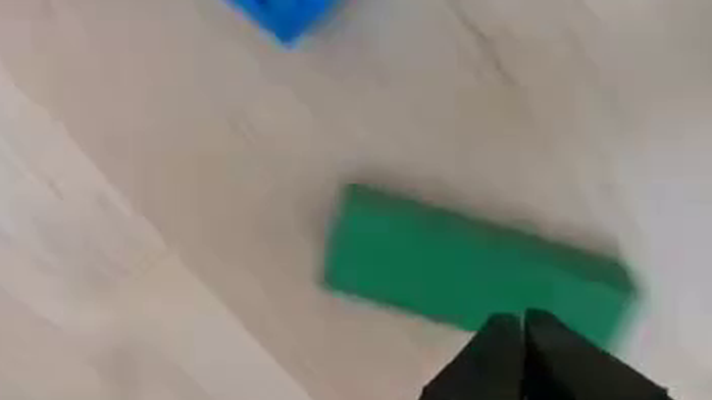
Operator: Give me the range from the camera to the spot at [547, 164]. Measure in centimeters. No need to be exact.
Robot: 15 cm
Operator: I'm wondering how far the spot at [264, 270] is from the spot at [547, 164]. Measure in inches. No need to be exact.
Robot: 3 in
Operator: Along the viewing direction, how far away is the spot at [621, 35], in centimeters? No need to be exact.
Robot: 13 cm
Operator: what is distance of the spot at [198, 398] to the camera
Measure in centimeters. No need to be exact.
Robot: 20 cm
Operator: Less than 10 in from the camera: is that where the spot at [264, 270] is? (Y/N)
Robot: Y
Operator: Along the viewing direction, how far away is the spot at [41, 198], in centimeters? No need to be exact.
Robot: 18 cm
